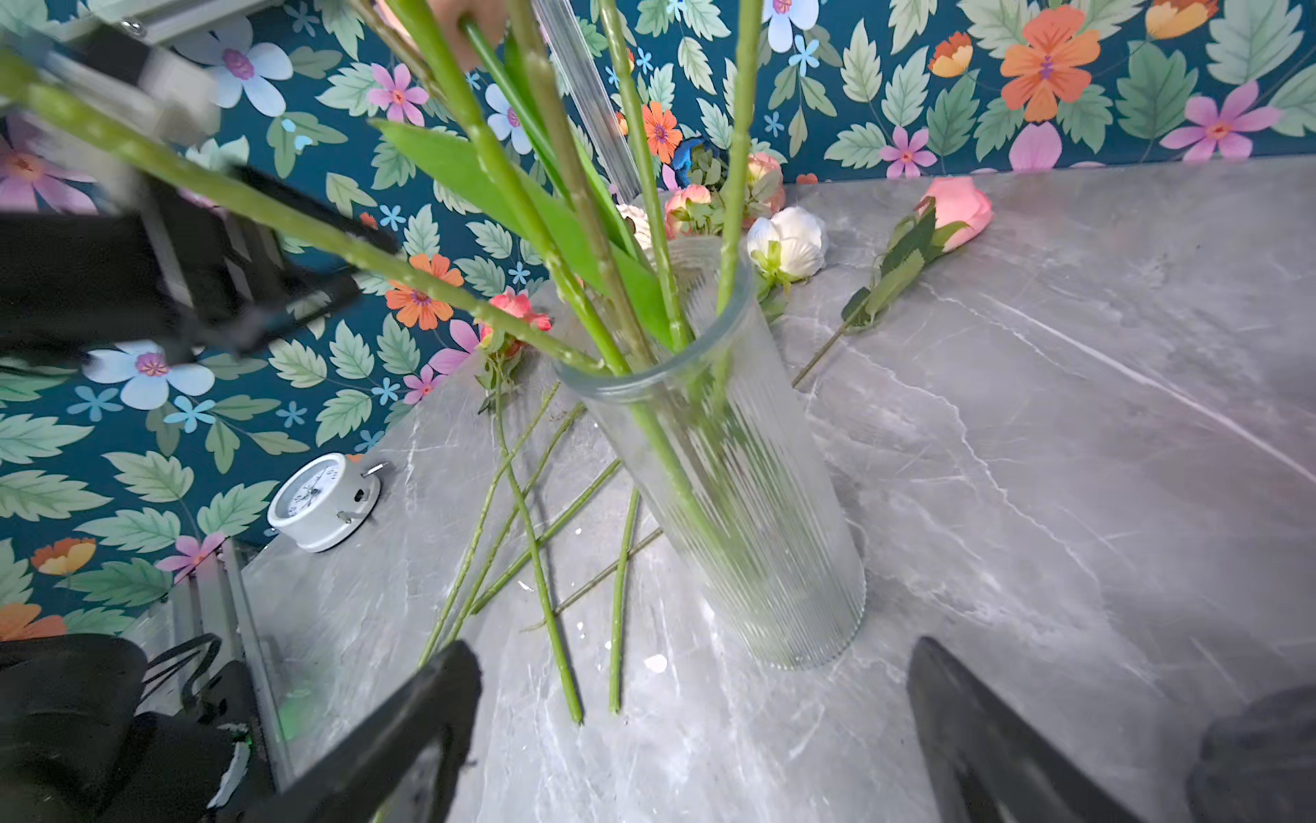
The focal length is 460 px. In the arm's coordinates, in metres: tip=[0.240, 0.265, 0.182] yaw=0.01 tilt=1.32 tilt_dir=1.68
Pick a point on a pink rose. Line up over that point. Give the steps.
Pink rose: pixel (955, 206)
Where the gripper would land: (828, 819)
Offset right in the picture: about 0.188 m
Offset up in the picture: about 0.339 m
Picture right, in the arm's axes = (cos(yaw), sin(yaw)) = (cos(0.01), sin(0.01)) = (1.000, 0.010)
Picture up, in the arm's axes = (-sin(yaw), cos(yaw)) = (-0.010, 1.000)
Move = offset right * picture right + offset up * picture up = 0.188 * (1.000, 0.010) + 0.339 * (-0.010, 1.000) = (0.185, 0.341) m
Goal = tip + move = (0.240, 0.265) + (0.185, 0.341) = (0.425, 0.606) m
Length of the move = sqrt(0.185^2 + 0.341^2) = 0.388 m
Lined up to begin with (within 0.02 m)? 0.388 >= 0.02, so no
